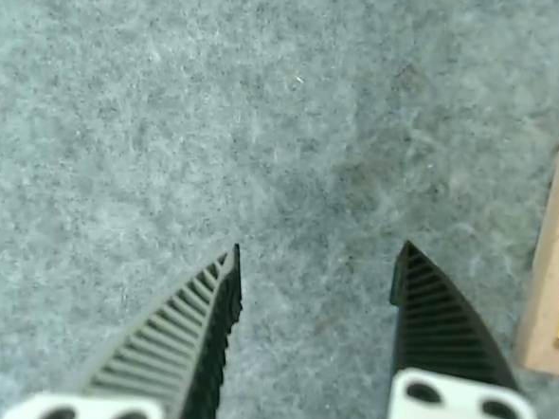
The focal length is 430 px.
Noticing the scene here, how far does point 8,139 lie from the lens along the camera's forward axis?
0.492 ft

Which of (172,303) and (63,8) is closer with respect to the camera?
(172,303)

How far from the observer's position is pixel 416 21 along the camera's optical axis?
0.499 feet

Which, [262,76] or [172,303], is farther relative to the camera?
[262,76]

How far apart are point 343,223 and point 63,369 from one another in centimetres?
11.1

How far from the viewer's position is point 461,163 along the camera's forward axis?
0.155 m

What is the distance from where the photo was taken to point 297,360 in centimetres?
15.6

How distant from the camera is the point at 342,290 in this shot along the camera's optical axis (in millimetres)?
155

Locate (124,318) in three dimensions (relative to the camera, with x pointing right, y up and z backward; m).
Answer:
(-0.055, -0.039, -0.154)

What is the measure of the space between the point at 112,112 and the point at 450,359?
12.9 cm

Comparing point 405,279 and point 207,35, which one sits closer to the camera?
point 405,279

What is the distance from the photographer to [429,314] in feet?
0.330

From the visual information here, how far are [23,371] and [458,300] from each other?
0.480 feet

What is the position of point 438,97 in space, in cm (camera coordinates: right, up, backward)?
(5.6, 4.0, -15.4)

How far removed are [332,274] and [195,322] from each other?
0.070 m

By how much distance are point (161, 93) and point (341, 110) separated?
0.064 metres

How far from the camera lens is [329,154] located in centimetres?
15.3

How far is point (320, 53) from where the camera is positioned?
0.498 feet

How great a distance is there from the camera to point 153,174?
15.2 cm

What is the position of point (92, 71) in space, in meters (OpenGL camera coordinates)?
(-0.065, 0.048, -0.150)

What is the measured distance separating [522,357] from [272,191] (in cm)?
10.6
